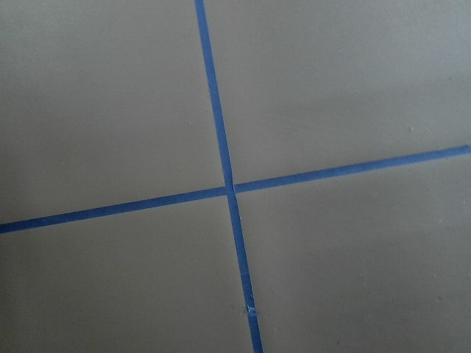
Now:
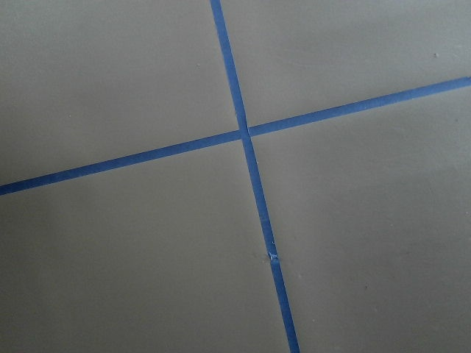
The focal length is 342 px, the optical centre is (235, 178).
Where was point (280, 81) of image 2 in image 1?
[265, 143]
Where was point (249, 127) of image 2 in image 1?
[235, 184]
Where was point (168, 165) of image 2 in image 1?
[154, 216]
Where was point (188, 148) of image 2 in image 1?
[175, 200]
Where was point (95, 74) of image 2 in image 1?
[90, 125]
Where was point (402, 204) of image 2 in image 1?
[375, 265]
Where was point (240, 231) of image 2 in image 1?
[220, 283]
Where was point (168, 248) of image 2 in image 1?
[150, 296]
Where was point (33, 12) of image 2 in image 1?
[35, 62]
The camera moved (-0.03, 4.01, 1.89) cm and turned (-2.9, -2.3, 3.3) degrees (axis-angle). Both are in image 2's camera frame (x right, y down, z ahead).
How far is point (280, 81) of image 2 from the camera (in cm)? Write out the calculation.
Match in image 1: (265, 143)
Lens distortion: small
With the camera's turn undone = (265, 143) rotated by (2.9, 2.3, -3.3) degrees = (277, 123)
Shift in y = 123 − 81 = 42 px
Pixels from centre = 123 − 178 = -55 px
Depth = (focal length × move down − pixels from centre × move ahead) / shift = (342 × 4.01 − (-55) × 1.89) / 42 = (1371.42 − (-103.95)) / 42 = 1475.37 / 42 = 35.1 cm
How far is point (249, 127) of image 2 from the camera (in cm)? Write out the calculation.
Match in image 1: (235, 184)
Lens distortion: small
With the camera's turn undone = (235, 184) rotated by (2.9, 2.3, -3.3) degrees = (249, 166)
Shift in y = 166 − 127 = 39 px
Pixels from centre = 166 − 178 = -12 px
Depth = (focal length × move down − pixels from centre × move ahead) / shift = (342 × 4.01 − (-12) × 1.89) / 39 = (1371.42 − (-22.68)) / 39 = 1394.1 / 39 = 35.7 cm
